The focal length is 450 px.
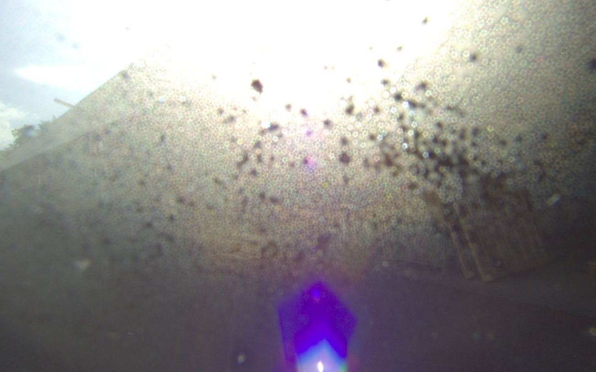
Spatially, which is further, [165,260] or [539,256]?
[165,260]

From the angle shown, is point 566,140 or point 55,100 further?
point 55,100

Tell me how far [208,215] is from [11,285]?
9531 millimetres

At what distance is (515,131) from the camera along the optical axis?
1100cm

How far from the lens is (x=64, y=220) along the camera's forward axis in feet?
56.7

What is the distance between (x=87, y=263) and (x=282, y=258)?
11.5 ft

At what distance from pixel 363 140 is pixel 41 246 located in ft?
24.9

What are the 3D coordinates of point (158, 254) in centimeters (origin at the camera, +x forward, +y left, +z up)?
(887, 274, -130)

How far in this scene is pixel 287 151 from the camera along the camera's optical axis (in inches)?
584

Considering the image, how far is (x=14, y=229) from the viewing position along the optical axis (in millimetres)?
14286

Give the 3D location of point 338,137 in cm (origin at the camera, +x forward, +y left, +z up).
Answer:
(1036, -94, 108)

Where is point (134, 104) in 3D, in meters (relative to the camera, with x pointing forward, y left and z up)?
(16.85, 6.05, 2.88)

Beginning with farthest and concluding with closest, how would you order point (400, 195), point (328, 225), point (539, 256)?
point (328, 225), point (400, 195), point (539, 256)

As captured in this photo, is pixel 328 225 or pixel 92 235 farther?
pixel 92 235

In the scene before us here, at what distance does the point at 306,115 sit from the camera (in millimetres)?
23867

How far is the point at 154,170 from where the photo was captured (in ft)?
73.4

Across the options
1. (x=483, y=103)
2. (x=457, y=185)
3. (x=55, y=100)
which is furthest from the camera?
(x=55, y=100)

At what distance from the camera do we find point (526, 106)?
18.8m

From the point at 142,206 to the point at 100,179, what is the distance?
348 centimetres

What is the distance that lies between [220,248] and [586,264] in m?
6.58

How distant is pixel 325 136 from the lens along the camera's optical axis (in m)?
10.7

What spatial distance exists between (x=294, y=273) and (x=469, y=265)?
2557mm

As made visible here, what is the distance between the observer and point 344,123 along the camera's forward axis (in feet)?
33.5
